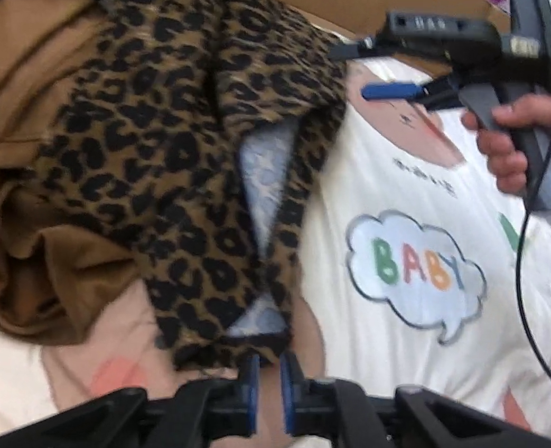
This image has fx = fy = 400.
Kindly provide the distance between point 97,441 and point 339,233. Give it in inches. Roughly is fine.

about 13 inches

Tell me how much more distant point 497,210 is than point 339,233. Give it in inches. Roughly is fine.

about 6 inches

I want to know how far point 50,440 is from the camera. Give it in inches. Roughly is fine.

about 2 inches

